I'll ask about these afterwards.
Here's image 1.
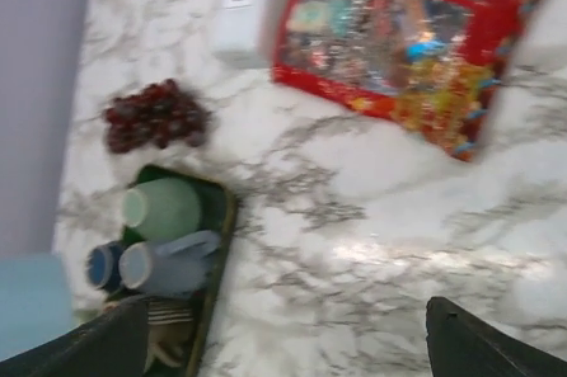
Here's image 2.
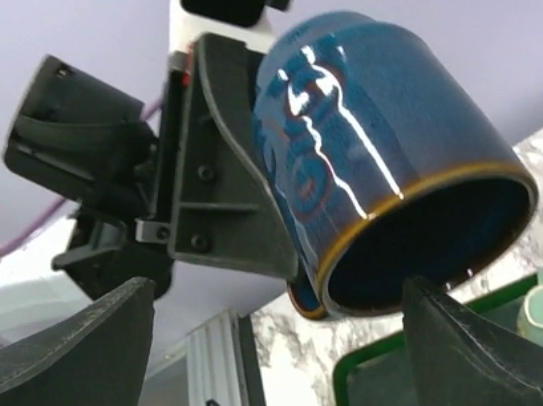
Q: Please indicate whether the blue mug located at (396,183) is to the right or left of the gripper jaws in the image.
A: right
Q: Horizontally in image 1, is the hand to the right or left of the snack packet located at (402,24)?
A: left
